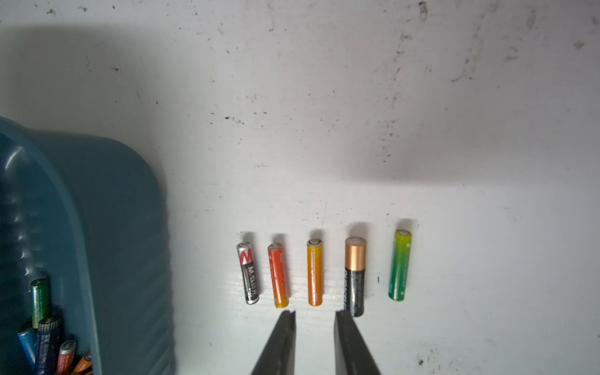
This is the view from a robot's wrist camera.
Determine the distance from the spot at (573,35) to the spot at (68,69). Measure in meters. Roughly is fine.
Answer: 0.31 meters
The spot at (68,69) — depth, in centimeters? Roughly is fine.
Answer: 17 centimeters
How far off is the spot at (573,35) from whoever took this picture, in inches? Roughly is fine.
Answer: 5 inches
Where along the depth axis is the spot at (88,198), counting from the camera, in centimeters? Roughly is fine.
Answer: 12 centimeters
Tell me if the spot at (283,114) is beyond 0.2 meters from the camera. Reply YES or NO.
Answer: NO
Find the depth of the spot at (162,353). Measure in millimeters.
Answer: 182 millimeters
